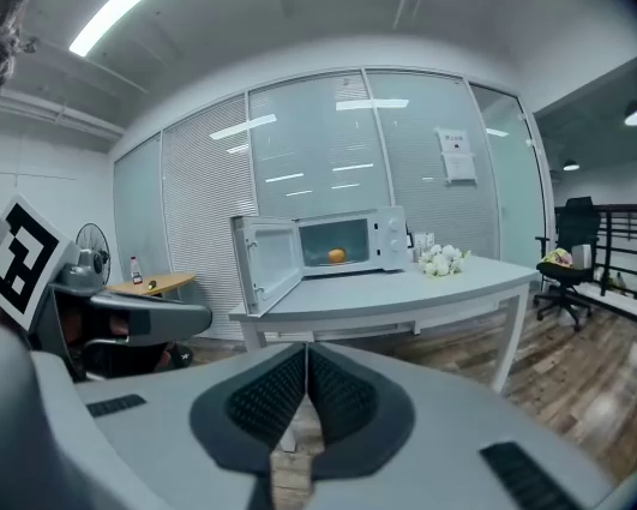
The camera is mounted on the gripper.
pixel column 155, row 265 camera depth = 1.58 metres
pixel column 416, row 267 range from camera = 0.71 metres
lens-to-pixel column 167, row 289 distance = 0.93 metres
